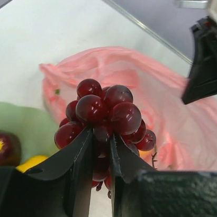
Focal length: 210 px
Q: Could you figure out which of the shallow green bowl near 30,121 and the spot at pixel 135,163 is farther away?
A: The shallow green bowl near 30,121.
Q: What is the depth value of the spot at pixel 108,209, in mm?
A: About 379 mm.
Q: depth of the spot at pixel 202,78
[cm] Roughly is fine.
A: About 31 cm.
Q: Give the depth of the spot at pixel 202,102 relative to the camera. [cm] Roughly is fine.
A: About 35 cm.
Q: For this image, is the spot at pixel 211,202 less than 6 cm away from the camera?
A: Yes.
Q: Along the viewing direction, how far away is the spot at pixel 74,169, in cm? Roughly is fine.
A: About 8 cm.
